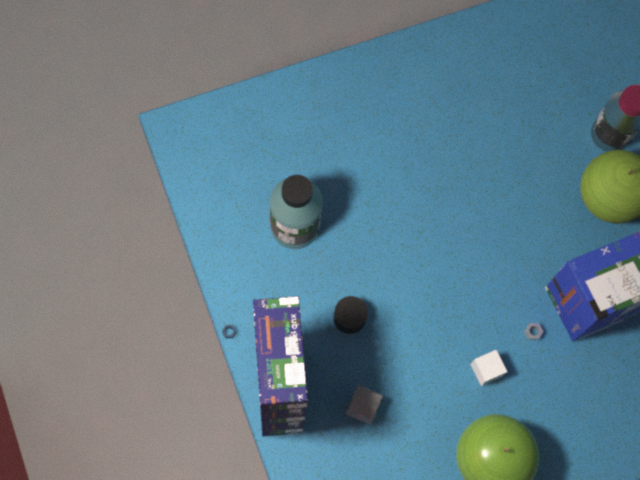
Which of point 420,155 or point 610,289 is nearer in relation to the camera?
point 610,289

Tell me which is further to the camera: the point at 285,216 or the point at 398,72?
the point at 398,72

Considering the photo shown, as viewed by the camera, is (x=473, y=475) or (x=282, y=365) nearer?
(x=282, y=365)

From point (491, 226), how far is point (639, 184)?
0.519ft

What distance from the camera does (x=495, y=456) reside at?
103.4 centimetres

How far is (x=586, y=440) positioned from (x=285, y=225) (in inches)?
14.66

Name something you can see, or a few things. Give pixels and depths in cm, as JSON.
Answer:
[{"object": "bottle", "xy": [618, 120], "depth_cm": 115.4}, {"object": "cube", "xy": [364, 404], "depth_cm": 109.0}]

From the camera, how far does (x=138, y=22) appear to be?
2.20 m

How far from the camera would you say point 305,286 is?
3.785 ft

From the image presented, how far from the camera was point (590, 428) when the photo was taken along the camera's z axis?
3.670ft

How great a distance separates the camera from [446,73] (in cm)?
123.9

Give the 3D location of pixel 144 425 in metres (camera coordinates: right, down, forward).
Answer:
(-0.310, 0.327, 1.952)

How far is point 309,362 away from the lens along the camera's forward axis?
112.8 cm

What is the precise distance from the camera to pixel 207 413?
1.96 m

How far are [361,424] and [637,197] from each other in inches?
14.33

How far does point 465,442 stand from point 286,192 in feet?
0.96

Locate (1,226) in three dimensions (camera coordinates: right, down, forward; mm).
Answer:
(-592, -25, 2058)

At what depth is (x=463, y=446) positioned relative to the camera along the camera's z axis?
1.05 metres
